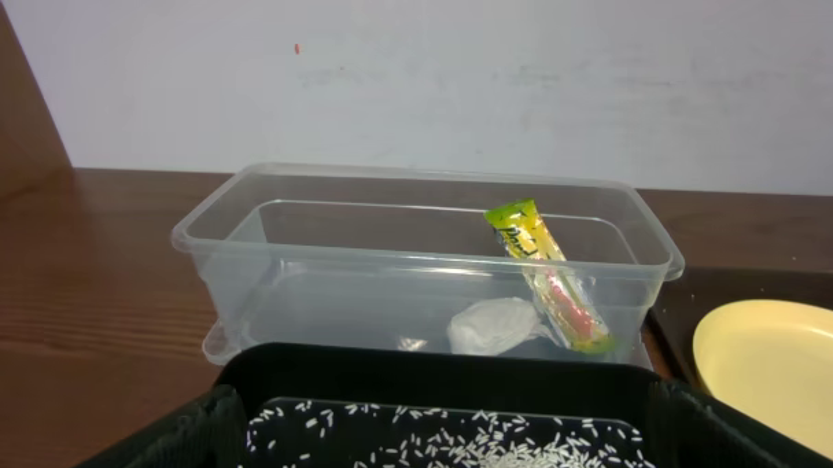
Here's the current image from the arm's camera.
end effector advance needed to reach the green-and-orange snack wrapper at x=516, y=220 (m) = 0.245
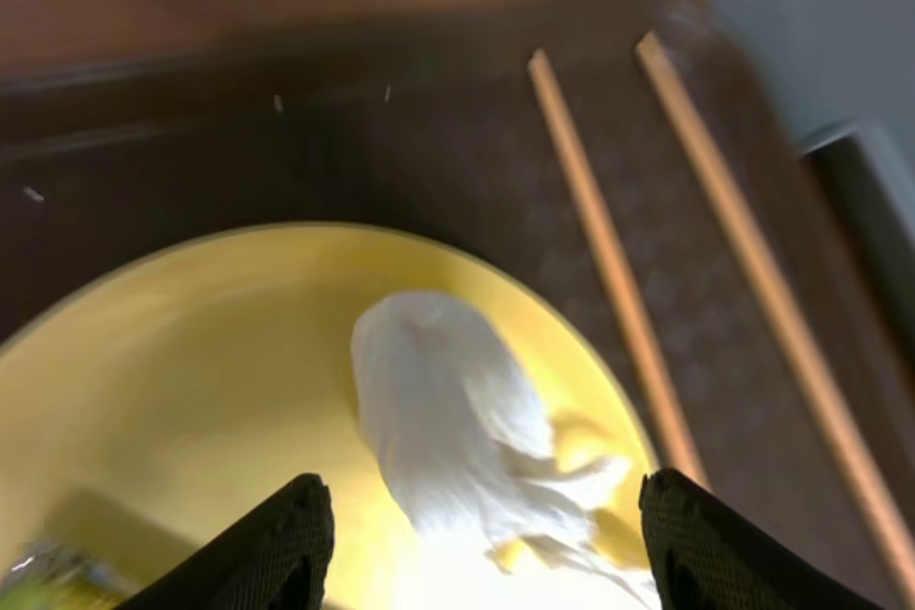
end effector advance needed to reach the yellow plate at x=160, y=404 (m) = 0.047
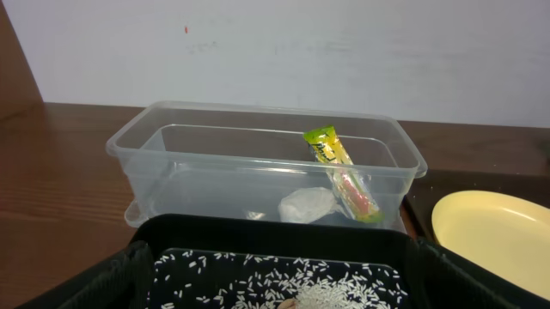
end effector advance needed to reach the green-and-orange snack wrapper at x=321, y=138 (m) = 0.247
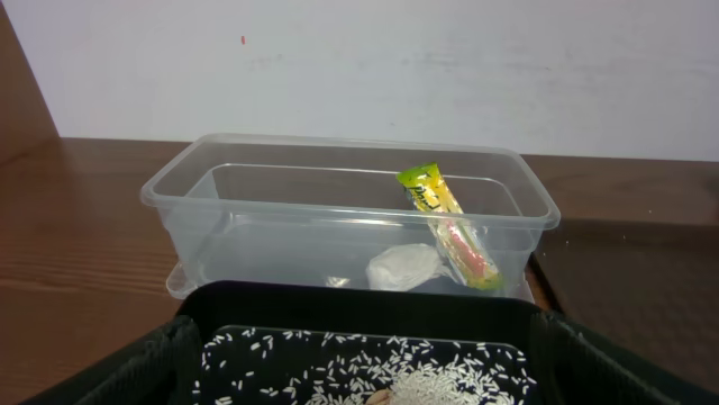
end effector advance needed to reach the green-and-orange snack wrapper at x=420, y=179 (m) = 0.246
